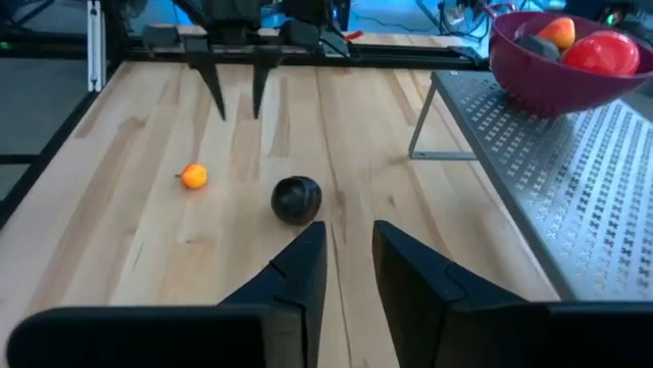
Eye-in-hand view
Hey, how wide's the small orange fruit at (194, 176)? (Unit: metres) ~0.03 m
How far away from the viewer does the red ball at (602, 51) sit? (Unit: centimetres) ~29 cm
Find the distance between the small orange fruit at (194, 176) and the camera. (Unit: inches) ~16 in
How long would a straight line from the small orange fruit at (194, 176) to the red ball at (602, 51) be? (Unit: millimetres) ~439 mm
